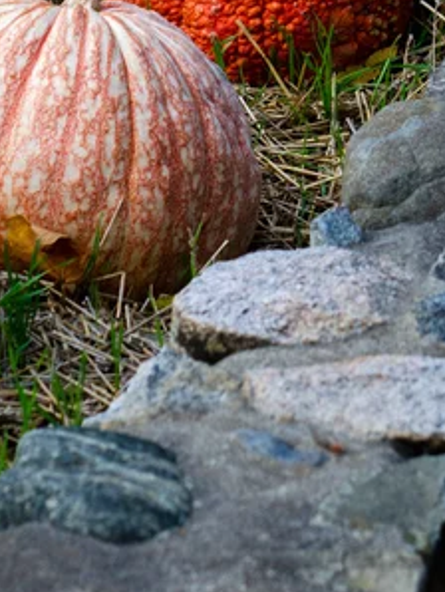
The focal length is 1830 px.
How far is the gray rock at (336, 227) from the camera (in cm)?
285.4
